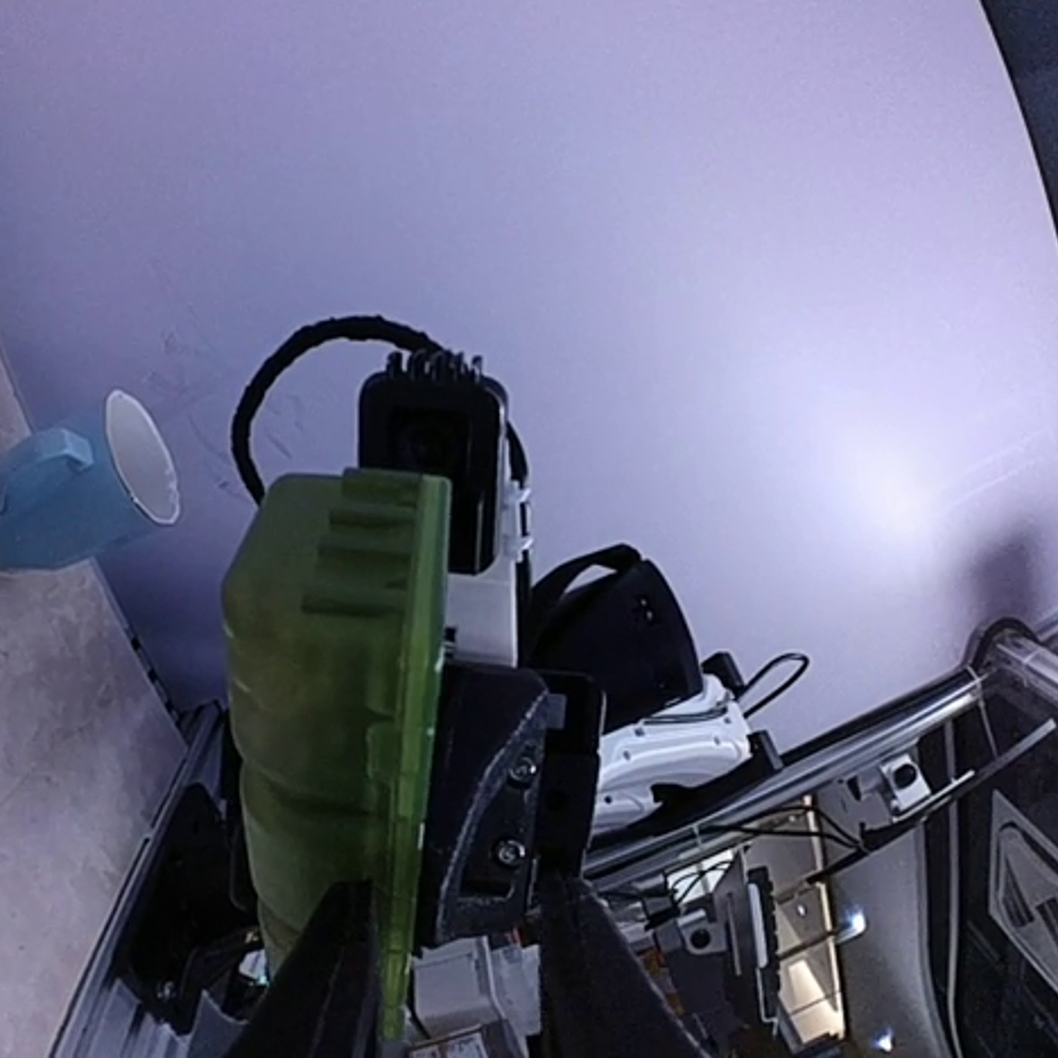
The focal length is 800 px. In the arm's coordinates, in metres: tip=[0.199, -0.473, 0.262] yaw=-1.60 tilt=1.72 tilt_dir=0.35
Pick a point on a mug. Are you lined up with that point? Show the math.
Mug: at (82, 487)
Going straight down, the gripper lands at: (421, 925)
Gap right in the picture ≈ -0.126 m
Gap up in the picture ≈ 0.294 m
Picture right, in the arm's axes = (cos(yaw), sin(yaw)) = (cos(-1.60), sin(-1.60)) = (-0.029, -1.000)
Picture up, in the arm's axes = (-sin(yaw), cos(yaw)) = (1.000, -0.029)
Move = gap right × picture right + gap up × picture up = -0.126 × (-0.029, -1.000) + 0.294 × (1.000, -0.029) = (0.298, 0.117) m
New position = tip + move = (0.199, -0.473) + (0.298, 0.117) = (0.497, -0.356) m
Length of the move = √(0.298² + 0.117²) = 0.320 m
Lined up (within 0.02 m)? 0.320 ≥ 0.02, so no
